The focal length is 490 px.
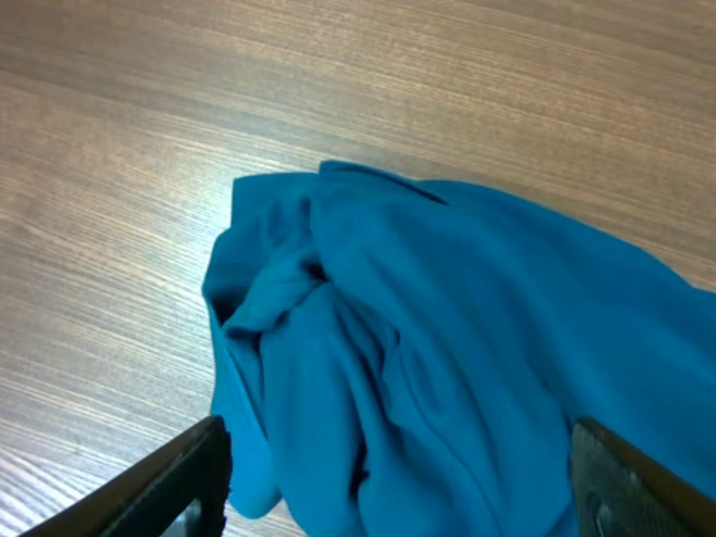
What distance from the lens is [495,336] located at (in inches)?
10.31

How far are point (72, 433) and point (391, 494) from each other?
207 mm

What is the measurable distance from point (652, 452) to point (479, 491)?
0.319ft

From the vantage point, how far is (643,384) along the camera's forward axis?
252 millimetres

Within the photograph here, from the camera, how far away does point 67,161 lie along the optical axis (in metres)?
0.359

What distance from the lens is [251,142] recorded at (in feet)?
1.130

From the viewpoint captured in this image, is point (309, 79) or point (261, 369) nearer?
point (261, 369)

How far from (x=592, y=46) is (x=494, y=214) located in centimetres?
15.7

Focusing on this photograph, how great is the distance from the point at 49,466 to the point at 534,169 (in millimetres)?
359

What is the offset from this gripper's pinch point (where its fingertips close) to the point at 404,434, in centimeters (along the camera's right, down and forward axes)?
(1.7, 5.4, 15.8)

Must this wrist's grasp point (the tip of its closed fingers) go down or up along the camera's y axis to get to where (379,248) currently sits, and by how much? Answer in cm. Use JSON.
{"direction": "up", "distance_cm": 4.5}

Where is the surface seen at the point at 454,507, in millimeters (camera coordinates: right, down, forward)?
(50, 123, 244)

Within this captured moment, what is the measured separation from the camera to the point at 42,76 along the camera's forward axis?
378mm

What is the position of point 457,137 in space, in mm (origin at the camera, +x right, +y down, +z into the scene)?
(68, -89, 326)

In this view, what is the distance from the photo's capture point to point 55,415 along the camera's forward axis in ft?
1.049

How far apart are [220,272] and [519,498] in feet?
0.686

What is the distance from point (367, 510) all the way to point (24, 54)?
0.405 m

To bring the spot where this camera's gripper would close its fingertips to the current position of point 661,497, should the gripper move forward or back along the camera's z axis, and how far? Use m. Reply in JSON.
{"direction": "back", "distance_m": 0.035}

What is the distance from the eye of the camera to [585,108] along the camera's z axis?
0.318 m

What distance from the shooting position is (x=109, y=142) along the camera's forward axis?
35.9 cm

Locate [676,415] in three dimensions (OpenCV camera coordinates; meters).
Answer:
(0.174, 0.081, 0.248)

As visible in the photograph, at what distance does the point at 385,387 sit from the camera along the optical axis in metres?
0.258

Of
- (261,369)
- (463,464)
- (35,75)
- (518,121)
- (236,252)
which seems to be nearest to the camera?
(463,464)

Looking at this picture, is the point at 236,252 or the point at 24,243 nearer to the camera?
the point at 236,252

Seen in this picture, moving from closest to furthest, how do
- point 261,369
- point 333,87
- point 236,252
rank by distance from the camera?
1. point 261,369
2. point 236,252
3. point 333,87

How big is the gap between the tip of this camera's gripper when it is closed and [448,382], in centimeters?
16.1

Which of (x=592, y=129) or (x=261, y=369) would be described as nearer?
(x=261, y=369)
